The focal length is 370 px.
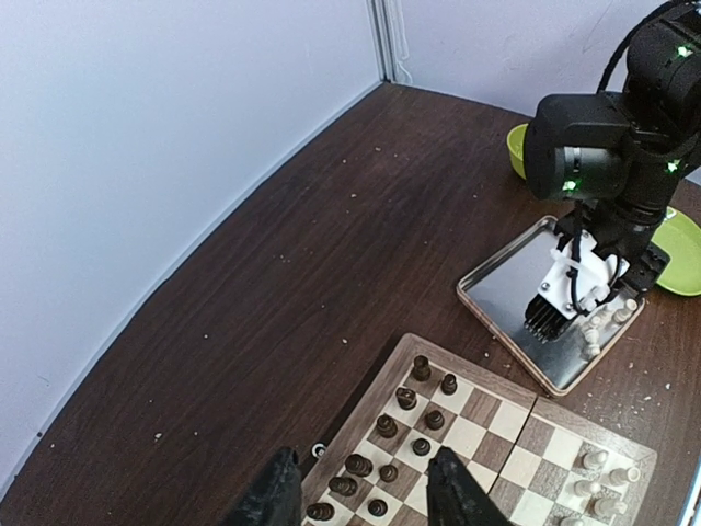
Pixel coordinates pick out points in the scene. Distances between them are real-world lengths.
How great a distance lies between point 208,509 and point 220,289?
0.275 m

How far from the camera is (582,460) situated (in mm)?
257

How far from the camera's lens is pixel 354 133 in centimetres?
62.1

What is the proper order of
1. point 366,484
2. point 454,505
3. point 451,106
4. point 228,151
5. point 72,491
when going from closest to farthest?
point 454,505 < point 366,484 < point 72,491 < point 228,151 < point 451,106

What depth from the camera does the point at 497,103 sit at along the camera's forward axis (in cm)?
66.8

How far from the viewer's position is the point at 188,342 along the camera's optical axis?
0.429 meters

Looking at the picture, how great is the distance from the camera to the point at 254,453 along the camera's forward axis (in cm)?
33.8

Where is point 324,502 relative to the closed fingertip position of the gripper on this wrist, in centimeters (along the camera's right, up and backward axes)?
(-3.2, -14.4, -18.3)

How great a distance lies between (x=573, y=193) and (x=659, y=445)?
28.4 cm

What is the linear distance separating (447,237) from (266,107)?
365 mm

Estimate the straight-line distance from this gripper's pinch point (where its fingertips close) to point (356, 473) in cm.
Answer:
22.7

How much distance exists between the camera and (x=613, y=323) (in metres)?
0.344

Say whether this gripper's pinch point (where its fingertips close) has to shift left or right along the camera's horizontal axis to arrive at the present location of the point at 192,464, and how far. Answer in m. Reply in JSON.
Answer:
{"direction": "left", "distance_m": 0.184}

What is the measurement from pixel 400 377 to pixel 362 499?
11.9 centimetres

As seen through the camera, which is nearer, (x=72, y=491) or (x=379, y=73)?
(x=72, y=491)

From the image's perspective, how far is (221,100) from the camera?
0.484 m

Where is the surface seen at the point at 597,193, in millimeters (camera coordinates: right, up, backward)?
(156, 53, -206)

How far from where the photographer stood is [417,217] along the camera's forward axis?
0.480 metres

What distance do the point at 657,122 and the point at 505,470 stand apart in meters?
0.292

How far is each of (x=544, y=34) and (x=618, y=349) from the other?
0.526 meters

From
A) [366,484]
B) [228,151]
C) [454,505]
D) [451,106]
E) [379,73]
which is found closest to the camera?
[454,505]

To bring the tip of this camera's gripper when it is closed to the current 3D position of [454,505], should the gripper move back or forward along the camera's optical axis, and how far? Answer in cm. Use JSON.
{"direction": "back", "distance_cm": 2.9}

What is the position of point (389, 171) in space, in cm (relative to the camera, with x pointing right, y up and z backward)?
(4.4, 15.5, -54.4)

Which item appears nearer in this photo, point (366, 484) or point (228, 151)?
point (366, 484)

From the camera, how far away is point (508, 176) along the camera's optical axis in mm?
497

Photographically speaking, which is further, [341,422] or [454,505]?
[341,422]

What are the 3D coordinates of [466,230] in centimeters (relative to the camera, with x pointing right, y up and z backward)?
(13.4, 5.5, -45.4)
